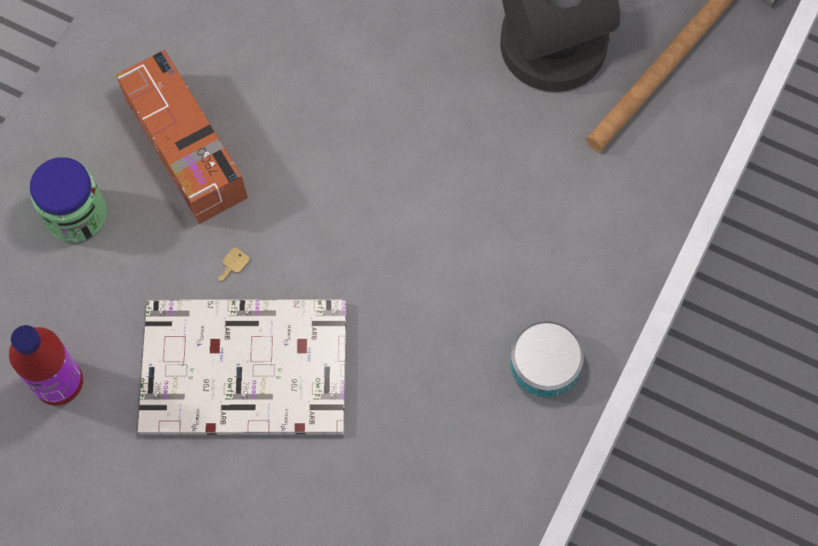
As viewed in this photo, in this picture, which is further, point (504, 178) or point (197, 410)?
point (504, 178)

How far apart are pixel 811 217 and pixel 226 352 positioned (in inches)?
51.69

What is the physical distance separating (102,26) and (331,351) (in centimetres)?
54.8

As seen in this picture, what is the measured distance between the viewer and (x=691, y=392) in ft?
8.392

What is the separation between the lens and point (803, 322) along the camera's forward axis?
2602 mm

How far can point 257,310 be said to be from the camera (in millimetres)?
1795

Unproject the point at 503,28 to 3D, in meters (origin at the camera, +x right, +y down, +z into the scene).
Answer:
(0.120, -0.312, 1.909)

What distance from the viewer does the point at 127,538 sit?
5.610ft

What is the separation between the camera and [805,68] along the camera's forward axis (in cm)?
278.2

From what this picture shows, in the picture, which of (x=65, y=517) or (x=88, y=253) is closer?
(x=65, y=517)

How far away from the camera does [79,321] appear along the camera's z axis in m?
1.806

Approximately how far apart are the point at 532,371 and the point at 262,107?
0.493 metres

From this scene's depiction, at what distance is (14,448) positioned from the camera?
175.0cm

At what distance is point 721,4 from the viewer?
1.929 meters

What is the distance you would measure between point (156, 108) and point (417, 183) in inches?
13.22

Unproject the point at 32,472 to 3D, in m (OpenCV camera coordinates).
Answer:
(-0.438, 0.232, 1.739)
